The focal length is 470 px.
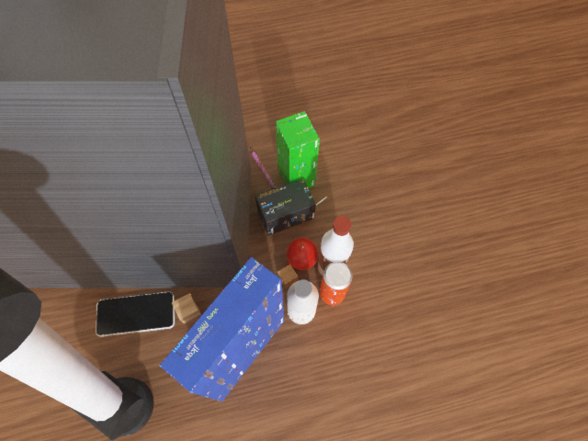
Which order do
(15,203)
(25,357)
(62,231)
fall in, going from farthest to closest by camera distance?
(62,231) → (15,203) → (25,357)

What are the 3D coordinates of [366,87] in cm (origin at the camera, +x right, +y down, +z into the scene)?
(18.4, -33.8, 118.8)

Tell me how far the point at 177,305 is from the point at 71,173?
1.497 feet

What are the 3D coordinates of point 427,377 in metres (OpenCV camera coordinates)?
(0.261, 0.306, 0.911)

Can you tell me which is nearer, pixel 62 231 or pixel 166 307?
pixel 62 231

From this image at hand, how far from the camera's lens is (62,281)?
3.062 feet

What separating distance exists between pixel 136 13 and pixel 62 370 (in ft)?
1.287

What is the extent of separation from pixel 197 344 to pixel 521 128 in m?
0.942

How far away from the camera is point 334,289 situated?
2.794 feet

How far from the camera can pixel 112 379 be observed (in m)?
0.799

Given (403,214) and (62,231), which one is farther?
(403,214)

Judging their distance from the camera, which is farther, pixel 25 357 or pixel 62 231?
pixel 62 231

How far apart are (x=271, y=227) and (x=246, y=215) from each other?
5.8 centimetres

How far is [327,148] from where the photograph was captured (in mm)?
1116

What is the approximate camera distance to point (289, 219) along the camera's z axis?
99.0cm

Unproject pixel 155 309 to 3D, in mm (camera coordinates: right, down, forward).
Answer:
(-282, 181, 953)

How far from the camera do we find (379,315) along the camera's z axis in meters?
0.958

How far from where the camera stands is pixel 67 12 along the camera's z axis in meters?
0.415

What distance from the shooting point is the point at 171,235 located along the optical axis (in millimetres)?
705

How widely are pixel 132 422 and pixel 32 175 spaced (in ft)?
1.712

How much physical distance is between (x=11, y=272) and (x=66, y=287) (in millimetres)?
119

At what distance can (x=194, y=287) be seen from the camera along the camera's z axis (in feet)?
3.198

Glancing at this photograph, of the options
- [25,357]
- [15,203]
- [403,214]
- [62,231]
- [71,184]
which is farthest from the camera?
[403,214]
